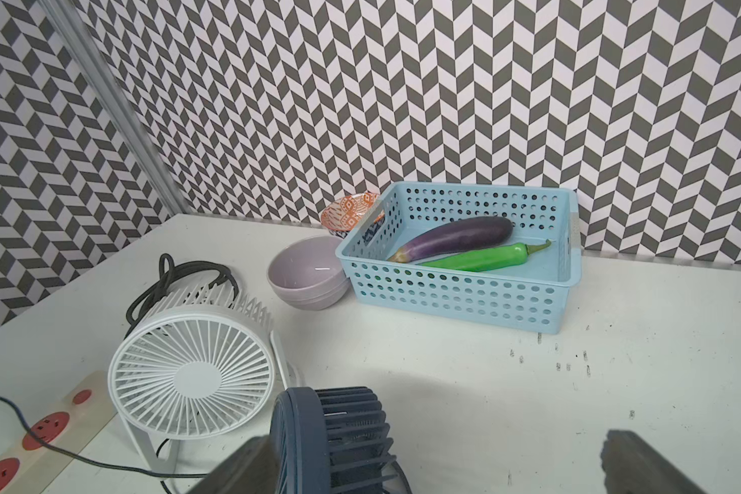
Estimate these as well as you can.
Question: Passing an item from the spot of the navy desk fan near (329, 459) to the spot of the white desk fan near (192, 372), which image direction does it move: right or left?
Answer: left

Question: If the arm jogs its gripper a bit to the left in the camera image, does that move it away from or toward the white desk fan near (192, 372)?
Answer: toward

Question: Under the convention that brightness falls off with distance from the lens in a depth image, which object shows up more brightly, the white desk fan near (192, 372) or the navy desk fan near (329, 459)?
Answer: the navy desk fan

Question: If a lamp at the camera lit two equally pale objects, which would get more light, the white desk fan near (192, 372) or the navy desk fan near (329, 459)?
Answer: the navy desk fan

